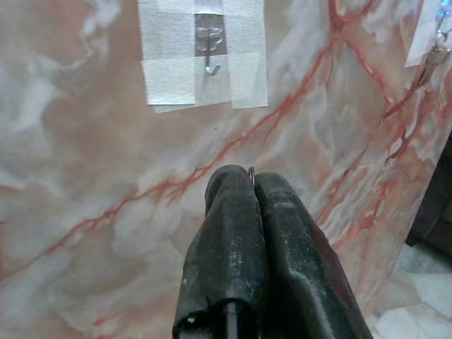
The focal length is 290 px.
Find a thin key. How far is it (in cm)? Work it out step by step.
Pixel: (440, 52)
Opposite edges: (421, 76), (444, 47)
Size in the image = sqrt((444 - 421)^2 + (76 - 47)^2) = 37 px
Physical size ≈ 4.8 cm
Distance from the camera = focal length * physical size / size in the image = 290 * 4.8 / 37 = 37.6 cm
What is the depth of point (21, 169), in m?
0.169
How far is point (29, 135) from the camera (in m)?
0.164
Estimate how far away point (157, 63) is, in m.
0.184
